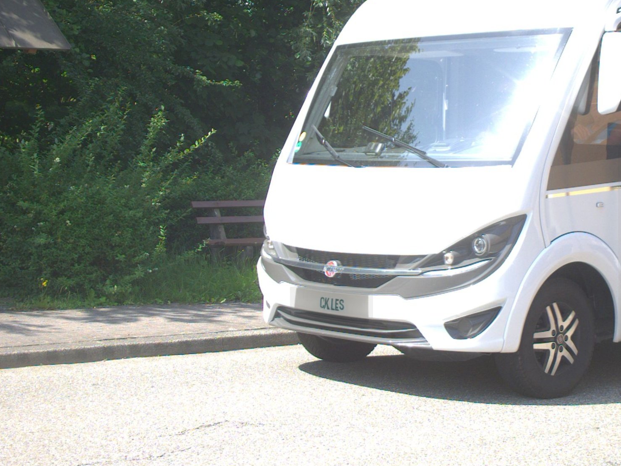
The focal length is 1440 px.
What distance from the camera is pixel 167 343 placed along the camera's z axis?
9.99 meters

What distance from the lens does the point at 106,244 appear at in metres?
11.8

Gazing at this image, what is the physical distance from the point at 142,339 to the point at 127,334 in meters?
0.22

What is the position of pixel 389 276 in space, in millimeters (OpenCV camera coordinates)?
(503, 278, 9158)

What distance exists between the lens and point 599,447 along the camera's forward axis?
23.8 feet

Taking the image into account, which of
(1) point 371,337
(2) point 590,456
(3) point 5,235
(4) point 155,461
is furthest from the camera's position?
(3) point 5,235

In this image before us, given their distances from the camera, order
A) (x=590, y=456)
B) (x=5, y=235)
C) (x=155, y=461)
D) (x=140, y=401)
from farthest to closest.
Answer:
(x=5, y=235), (x=140, y=401), (x=590, y=456), (x=155, y=461)

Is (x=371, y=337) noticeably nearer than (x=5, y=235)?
Yes

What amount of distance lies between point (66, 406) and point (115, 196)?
13.1ft

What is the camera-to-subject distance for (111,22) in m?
14.9

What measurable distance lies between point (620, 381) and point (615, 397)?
11cm

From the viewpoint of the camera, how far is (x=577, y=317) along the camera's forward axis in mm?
8426

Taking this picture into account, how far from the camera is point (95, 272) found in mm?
11733

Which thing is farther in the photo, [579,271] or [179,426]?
[579,271]

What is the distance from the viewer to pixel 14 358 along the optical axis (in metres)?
9.19

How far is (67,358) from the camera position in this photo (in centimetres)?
948

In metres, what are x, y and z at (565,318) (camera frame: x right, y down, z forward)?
(1.49, 0.49, 8.38)

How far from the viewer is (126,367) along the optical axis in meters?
9.57

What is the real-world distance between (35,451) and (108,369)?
267cm

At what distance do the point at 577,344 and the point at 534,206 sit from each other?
0.84 m

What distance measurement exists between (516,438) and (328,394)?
152cm

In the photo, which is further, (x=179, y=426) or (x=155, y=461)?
(x=179, y=426)

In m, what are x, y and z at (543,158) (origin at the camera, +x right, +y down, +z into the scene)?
(1.46, -0.46, 8.99)
